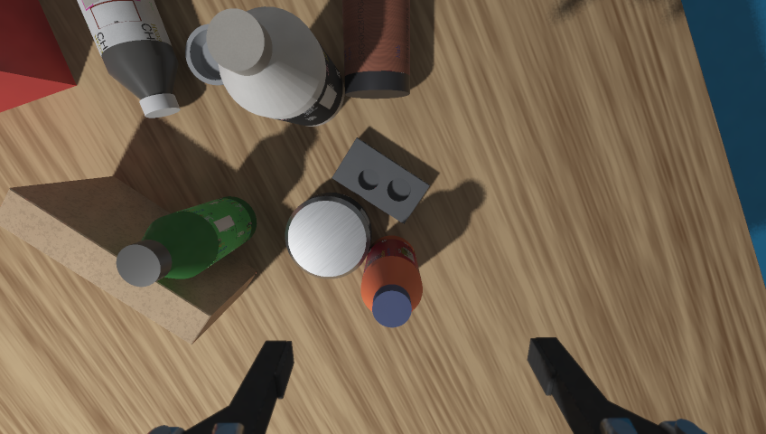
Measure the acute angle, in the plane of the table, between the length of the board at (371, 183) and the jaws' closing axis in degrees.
~33 deg.
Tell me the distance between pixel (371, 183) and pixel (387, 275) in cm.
~11 cm.
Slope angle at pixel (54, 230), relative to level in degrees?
~0 deg.
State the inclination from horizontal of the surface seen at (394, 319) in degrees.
~0 deg.
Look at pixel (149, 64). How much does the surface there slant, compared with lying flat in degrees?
~48 deg.
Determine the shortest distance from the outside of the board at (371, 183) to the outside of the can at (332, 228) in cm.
~1 cm.
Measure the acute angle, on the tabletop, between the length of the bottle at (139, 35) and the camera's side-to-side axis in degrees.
~73 deg.
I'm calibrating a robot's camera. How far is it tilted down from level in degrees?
~79 deg.
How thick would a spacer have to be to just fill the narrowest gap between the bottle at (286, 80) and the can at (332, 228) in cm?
~7 cm.
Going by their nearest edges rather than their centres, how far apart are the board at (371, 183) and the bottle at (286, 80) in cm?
~3 cm.
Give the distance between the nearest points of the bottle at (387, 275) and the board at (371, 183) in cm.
~2 cm.
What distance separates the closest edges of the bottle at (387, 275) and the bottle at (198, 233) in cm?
~12 cm.
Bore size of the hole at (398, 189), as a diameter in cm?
~2 cm.
